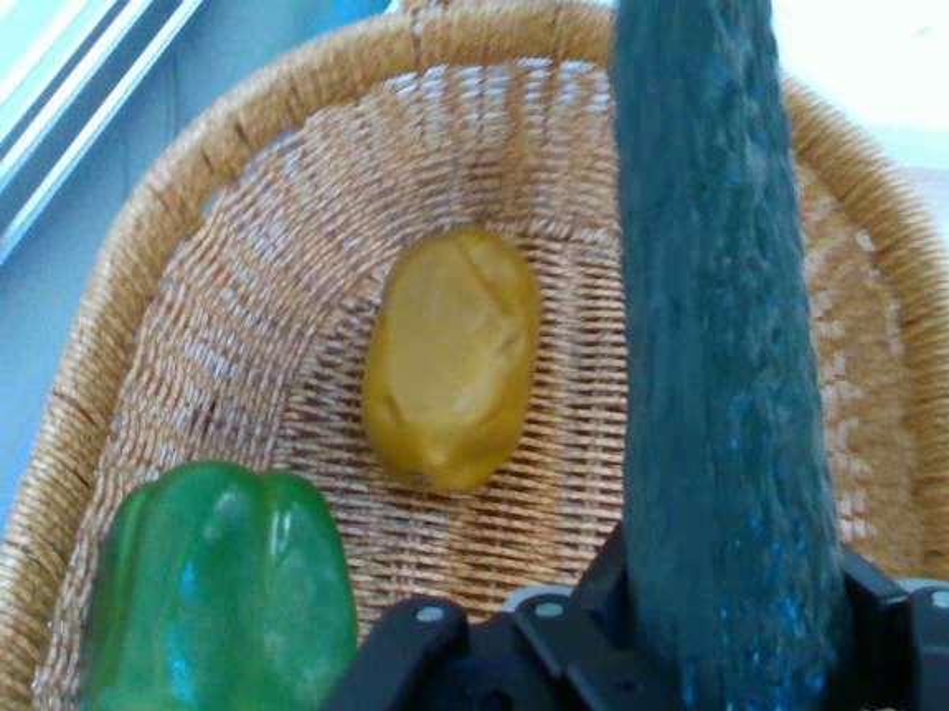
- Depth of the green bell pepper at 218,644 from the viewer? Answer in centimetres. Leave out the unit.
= 25.6
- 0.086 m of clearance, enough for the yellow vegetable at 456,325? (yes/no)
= yes
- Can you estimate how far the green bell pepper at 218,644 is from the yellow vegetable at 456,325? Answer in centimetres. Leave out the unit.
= 11.3
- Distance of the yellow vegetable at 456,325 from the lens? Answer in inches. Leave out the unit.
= 12.0
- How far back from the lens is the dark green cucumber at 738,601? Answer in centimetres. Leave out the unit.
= 13.6
